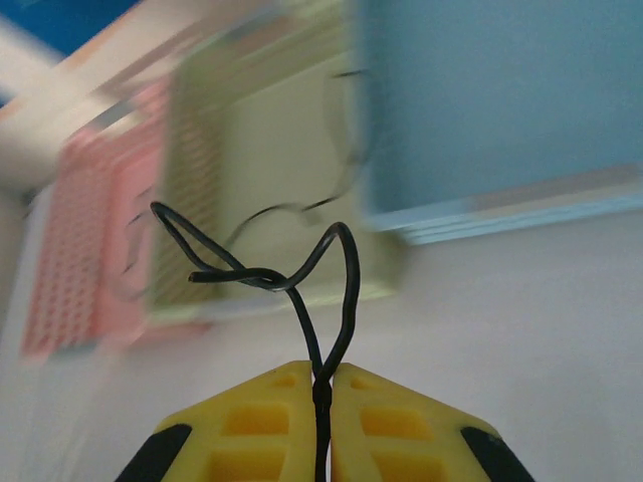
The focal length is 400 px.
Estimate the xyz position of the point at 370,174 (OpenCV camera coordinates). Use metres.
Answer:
(0.034, -0.044, 0.261)

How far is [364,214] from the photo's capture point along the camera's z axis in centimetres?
24.9

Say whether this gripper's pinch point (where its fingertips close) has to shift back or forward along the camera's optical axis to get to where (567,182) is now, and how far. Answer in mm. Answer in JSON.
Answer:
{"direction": "forward", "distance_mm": 101}

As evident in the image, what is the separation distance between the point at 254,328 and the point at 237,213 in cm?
12.7

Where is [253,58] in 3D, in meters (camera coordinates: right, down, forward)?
(-0.071, -0.197, 0.425)

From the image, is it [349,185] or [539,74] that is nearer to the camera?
[539,74]

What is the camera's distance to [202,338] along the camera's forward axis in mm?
405

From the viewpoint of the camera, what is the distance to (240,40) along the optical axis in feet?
1.323

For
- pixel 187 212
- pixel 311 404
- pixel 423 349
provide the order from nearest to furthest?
pixel 311 404 < pixel 423 349 < pixel 187 212

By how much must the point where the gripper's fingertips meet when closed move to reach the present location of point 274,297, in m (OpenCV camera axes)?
(-0.032, 0.005, 0.178)

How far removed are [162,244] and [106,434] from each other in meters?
0.248

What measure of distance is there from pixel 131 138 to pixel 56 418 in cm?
37.3

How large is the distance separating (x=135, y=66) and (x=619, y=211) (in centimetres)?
54.6

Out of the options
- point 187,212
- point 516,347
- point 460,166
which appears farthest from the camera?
point 187,212

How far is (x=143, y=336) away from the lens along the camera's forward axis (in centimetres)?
33.9

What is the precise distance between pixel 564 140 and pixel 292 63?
28.2cm

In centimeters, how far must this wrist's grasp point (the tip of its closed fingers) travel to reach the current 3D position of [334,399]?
2.0

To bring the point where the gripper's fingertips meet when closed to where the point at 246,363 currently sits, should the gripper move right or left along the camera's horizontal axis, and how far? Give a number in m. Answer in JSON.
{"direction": "left", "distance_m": 0.069}

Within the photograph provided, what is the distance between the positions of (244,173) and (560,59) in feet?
1.011

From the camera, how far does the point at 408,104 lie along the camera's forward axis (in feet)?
1.151

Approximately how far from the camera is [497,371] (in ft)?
0.854

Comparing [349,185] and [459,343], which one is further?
[349,185]

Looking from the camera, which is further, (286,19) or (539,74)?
(286,19)

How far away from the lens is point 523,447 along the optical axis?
241mm

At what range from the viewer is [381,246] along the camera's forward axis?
0.275m

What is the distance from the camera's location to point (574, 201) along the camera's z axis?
0.197 meters

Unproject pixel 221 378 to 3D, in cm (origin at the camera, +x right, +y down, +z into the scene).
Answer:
(-9.4, 13.2, 37.8)
